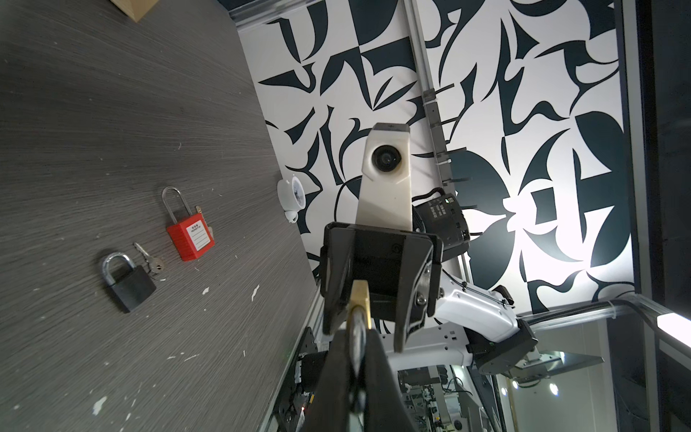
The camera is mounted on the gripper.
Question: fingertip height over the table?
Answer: 0.233m.

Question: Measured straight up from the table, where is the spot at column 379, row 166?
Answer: 0.261m.

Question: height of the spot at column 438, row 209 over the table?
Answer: 0.313m.

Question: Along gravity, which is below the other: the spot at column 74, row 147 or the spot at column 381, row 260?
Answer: The spot at column 74, row 147.

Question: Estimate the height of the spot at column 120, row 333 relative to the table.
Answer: 0.000m.

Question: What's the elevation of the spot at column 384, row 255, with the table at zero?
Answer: 0.249m.

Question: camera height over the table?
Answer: 0.259m.

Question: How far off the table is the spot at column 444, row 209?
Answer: 0.319m.

